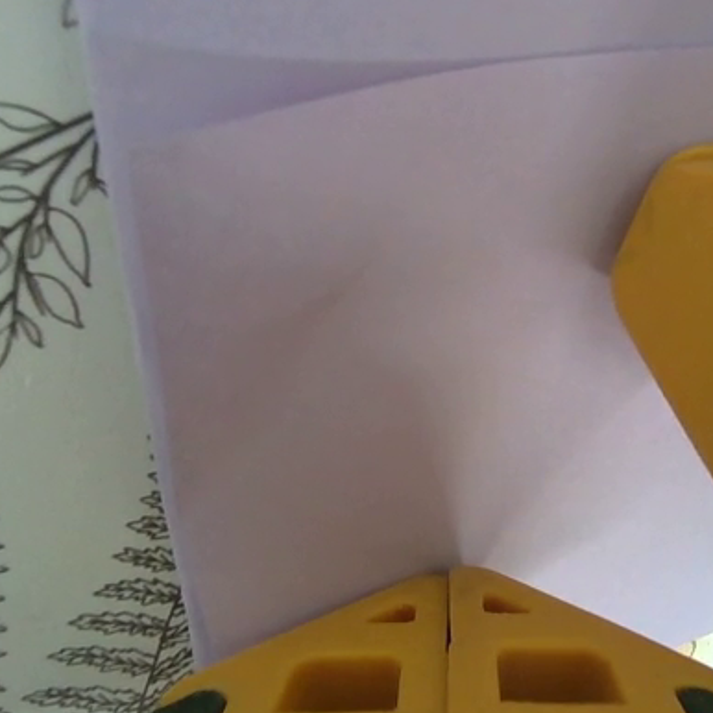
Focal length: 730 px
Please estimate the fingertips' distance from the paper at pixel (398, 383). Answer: The paper at pixel (398, 383) is 3.6 centimetres away.
